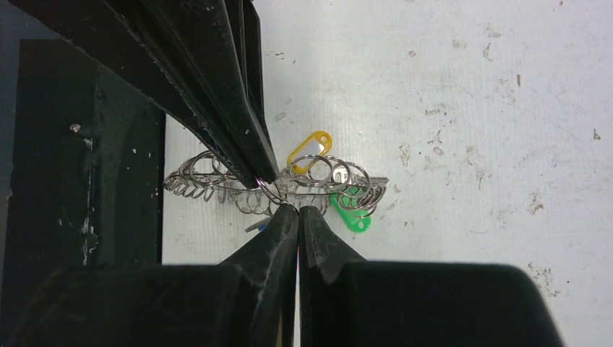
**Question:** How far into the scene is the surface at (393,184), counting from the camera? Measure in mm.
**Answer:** 294 mm

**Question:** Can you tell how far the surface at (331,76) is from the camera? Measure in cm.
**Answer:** 30.4 cm

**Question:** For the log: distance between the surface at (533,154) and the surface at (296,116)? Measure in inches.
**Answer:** 9.1 in

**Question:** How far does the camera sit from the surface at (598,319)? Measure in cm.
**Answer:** 28.5 cm

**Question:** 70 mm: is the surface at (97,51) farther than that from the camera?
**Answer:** yep

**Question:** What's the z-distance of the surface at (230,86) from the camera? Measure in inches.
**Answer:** 4.1 in

